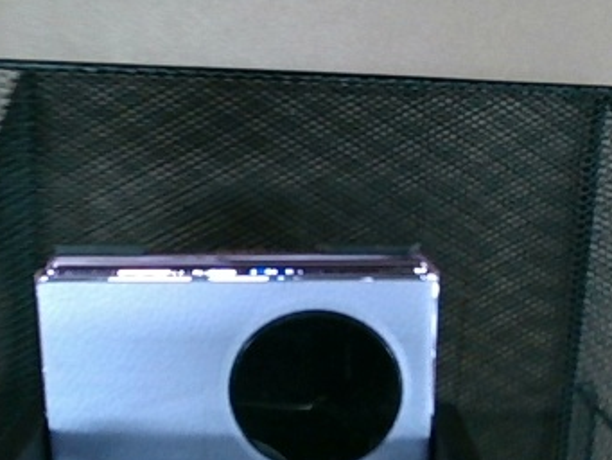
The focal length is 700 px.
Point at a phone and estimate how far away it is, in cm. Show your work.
Location: (167, 367)
Opposite edges: (48, 429), (432, 425)
Span in the image = √((432 − 48)² + (429 − 425)²) = 384 px
Real span ≈ 7.6 cm
Distance from the camera = focal length × real span / span in the image = 700 × 7.6 / 384 = 13.9 cm
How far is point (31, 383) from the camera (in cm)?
28.2
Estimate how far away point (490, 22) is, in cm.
29.5
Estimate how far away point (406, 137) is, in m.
0.30
